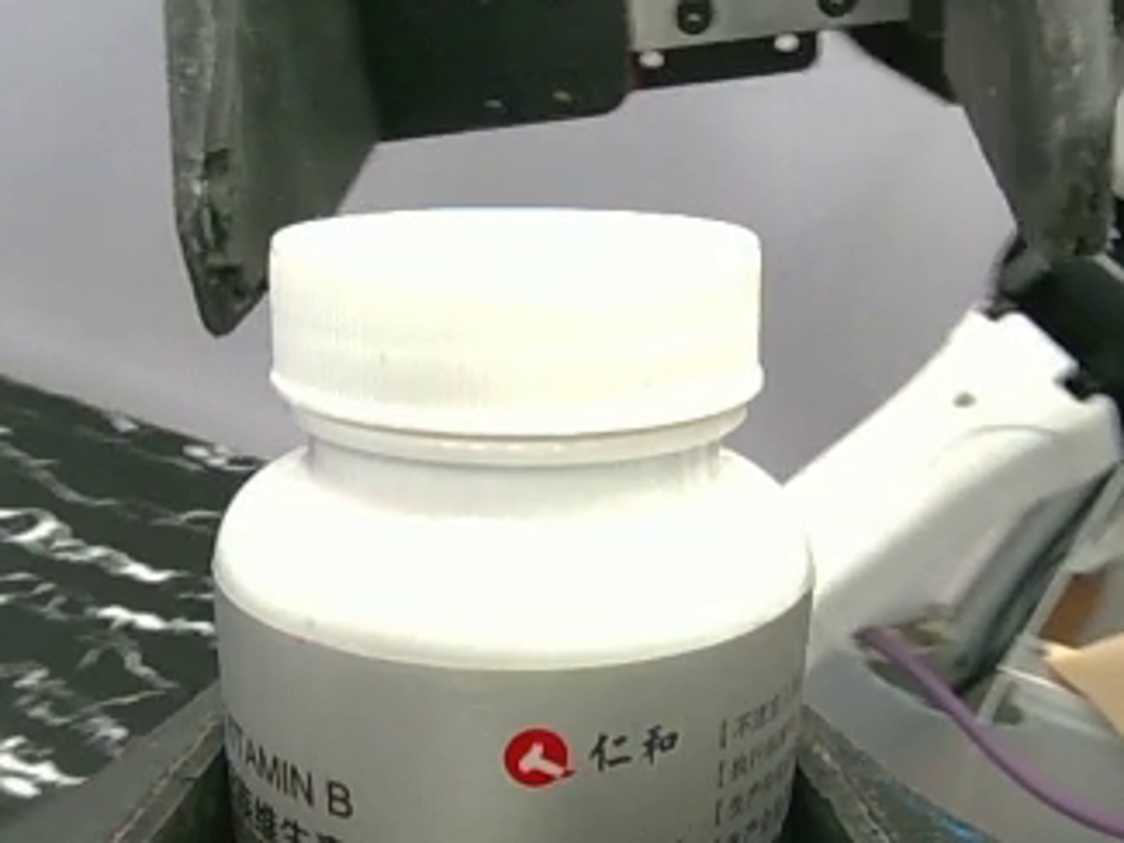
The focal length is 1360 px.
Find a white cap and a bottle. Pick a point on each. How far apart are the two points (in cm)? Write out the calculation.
White cap: pixel (427, 323), depth ≈ 9.2 cm
Bottle: pixel (510, 609), depth ≈ 9.5 cm
Difference across the image ≈ 2.0 cm
Depth difference = 9.5 − 9.2 = 0.3 cm
Distance = √(difference across the image² + depth difference²) = √(2.0² + 0.3²) = 2.0 cm
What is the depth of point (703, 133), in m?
0.68
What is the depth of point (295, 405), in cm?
10.1
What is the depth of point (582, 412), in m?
0.09
